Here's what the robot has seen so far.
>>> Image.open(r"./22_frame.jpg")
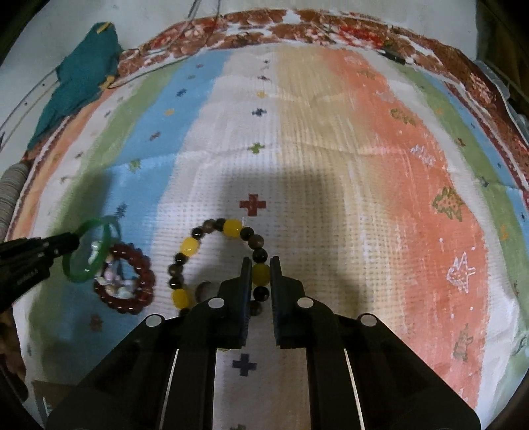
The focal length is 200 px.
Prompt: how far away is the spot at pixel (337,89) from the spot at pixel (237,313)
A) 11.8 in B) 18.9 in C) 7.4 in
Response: A) 11.8 in

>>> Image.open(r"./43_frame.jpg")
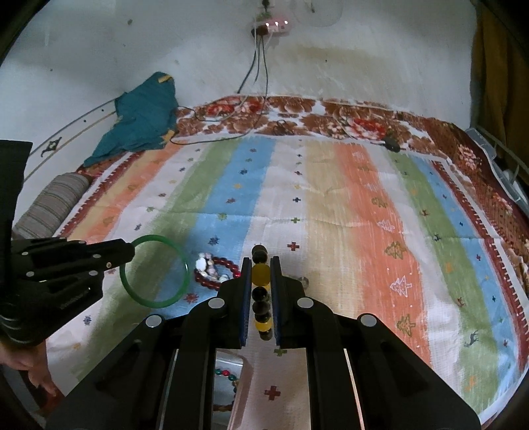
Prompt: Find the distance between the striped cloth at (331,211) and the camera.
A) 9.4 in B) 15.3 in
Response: B) 15.3 in

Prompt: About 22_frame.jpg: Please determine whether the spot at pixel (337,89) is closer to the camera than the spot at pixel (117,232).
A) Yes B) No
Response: B) No

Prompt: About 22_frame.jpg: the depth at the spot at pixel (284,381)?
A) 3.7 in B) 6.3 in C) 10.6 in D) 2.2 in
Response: A) 3.7 in

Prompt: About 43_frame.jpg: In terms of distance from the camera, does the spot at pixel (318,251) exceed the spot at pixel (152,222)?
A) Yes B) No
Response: B) No

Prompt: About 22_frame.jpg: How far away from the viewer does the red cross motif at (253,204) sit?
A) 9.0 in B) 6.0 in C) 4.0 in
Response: B) 6.0 in

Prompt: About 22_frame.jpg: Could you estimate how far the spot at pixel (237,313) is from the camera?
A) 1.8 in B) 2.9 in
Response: B) 2.9 in

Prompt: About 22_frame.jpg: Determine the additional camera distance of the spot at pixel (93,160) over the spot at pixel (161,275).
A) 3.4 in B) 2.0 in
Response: A) 3.4 in

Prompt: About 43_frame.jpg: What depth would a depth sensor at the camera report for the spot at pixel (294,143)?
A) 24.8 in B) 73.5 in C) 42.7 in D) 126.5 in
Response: A) 24.8 in

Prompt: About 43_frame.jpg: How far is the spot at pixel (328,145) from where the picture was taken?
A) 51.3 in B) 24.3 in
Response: B) 24.3 in

